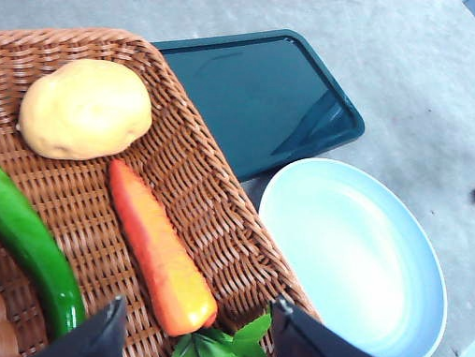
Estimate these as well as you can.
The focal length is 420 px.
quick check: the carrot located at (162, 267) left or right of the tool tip Left.
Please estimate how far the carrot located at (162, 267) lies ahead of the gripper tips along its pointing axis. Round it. 0.13 meters.
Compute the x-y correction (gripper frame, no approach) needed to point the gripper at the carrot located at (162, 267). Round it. Left: 0.02 meters, down: 0.05 meters.
